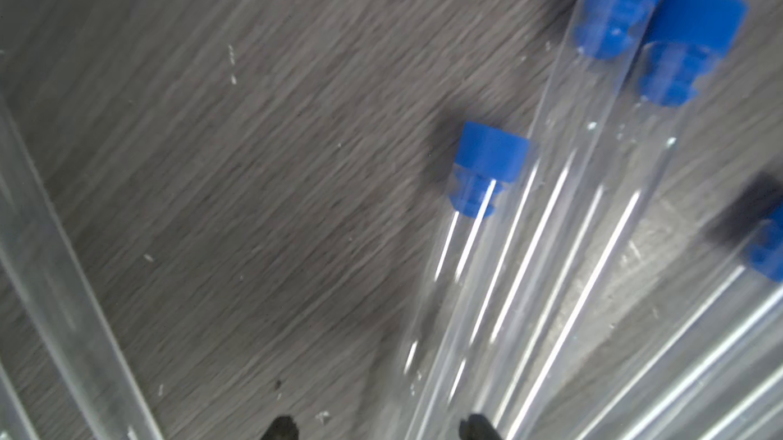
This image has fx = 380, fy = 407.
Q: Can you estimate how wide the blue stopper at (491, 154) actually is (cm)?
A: 1.4cm
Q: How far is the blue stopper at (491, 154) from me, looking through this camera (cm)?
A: 8.9cm
